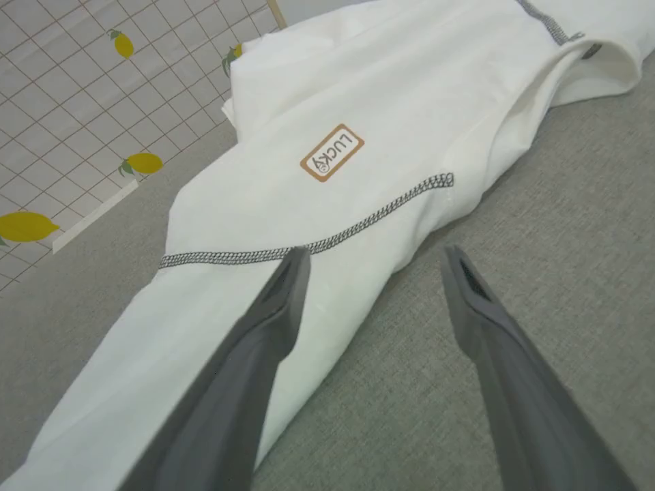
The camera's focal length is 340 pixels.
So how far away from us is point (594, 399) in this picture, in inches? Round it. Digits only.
4
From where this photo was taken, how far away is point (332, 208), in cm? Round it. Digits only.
19
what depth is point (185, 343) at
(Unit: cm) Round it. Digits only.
18
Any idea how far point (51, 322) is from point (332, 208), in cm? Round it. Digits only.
22
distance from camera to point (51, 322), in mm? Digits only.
249
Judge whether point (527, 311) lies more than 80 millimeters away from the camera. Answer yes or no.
Yes
